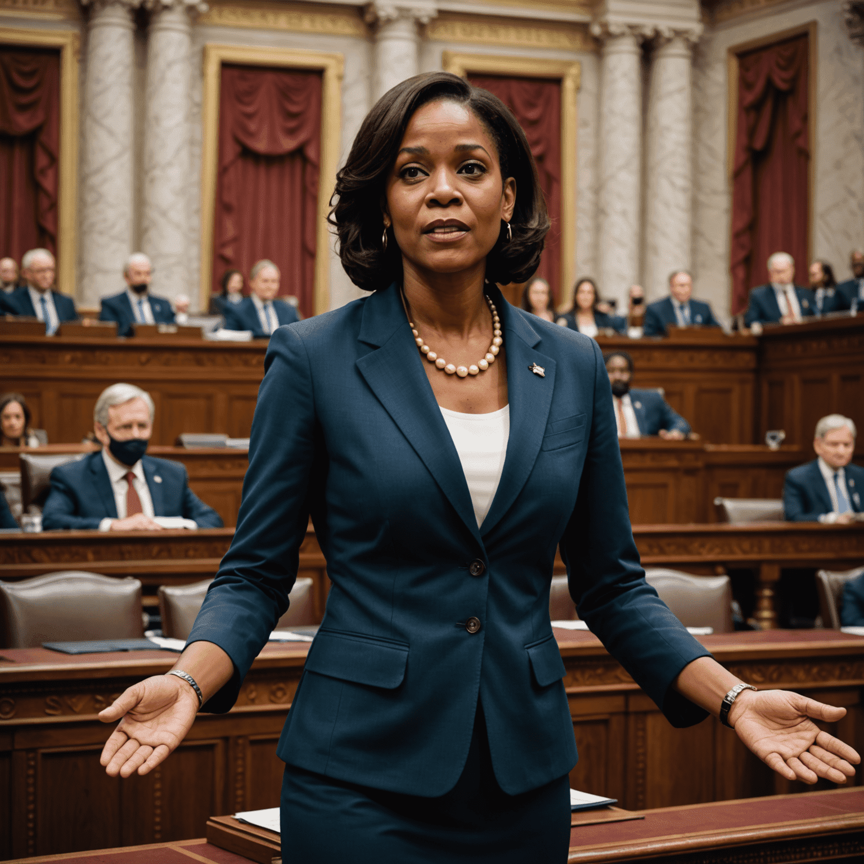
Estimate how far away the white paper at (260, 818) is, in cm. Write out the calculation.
Endpoints: (234, 818), (279, 816)
Actual size ≈ 7.9 cm
Size in the image = √((279 - 234)² + (818 - 816)²) = 45 px
Focal length ≈ 1180 px
Depth = focal length × actual size / size in the image = 1180 × 7.9 / 45 = 207.2 cm
